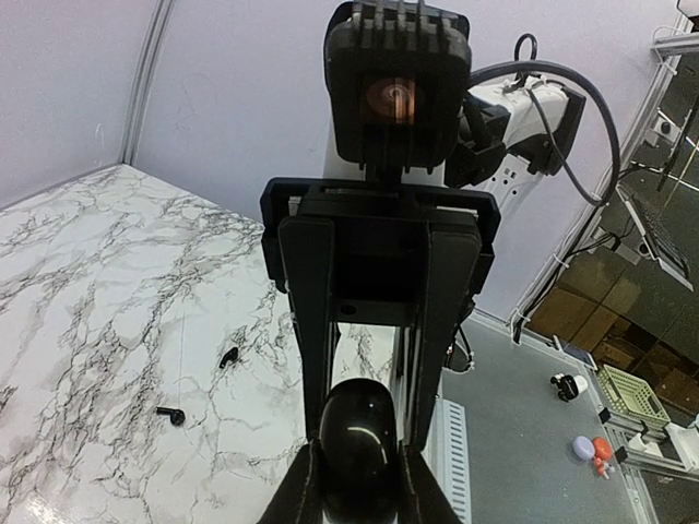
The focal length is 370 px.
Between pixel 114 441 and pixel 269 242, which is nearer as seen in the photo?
pixel 269 242

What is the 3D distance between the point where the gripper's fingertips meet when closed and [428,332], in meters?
0.05

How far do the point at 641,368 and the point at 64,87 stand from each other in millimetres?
4095

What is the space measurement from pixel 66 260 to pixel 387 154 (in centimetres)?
52.3

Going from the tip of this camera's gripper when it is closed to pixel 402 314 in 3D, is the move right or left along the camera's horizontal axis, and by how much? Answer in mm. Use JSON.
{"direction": "right", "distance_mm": 21}

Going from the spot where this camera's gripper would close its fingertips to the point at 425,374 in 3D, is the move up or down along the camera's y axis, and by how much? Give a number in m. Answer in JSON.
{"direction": "up", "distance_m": 0.019}

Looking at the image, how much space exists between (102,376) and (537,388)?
0.71m

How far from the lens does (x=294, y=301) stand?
122 mm

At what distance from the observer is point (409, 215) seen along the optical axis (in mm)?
138

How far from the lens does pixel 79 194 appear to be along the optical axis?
557mm

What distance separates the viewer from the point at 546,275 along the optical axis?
73.0 cm

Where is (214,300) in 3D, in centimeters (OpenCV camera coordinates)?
(-20.2, 4.4, 49.8)

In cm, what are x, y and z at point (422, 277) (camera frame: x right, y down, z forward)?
(2.4, 0.3, 13.2)

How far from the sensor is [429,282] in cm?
12.4

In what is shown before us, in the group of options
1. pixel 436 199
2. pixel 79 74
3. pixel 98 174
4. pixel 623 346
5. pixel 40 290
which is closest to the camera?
pixel 436 199

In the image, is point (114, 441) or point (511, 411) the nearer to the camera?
point (114, 441)

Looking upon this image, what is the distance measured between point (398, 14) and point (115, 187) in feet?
2.46

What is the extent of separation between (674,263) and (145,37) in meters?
1.21

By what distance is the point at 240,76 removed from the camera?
0.67 metres

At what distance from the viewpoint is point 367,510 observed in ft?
0.26

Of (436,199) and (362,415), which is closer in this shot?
(362,415)

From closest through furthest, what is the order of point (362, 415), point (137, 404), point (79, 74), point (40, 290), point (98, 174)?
point (362, 415), point (137, 404), point (40, 290), point (79, 74), point (98, 174)

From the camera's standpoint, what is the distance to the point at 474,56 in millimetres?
583

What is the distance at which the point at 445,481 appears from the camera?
38.8 centimetres

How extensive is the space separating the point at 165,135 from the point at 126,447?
2.347 feet

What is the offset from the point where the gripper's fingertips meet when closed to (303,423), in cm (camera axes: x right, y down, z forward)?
(-6.1, 11.9, 29.5)

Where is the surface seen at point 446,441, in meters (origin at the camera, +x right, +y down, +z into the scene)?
(0.120, 0.229, 0.446)
